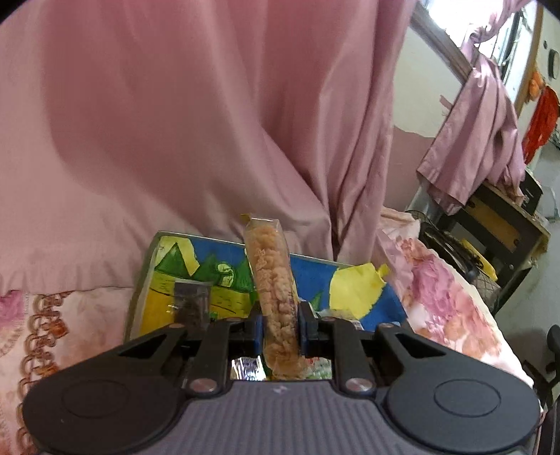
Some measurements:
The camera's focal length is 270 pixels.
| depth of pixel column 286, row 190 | 340 mm. |
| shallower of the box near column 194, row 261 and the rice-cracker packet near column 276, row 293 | The rice-cracker packet. |
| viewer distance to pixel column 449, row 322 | 377 mm. |
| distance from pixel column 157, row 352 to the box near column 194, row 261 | 271 mm. |
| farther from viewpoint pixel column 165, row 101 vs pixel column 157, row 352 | Pixel column 165, row 101. |
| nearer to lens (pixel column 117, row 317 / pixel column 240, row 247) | Pixel column 117, row 317. |
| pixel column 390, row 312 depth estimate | 361 mm. |
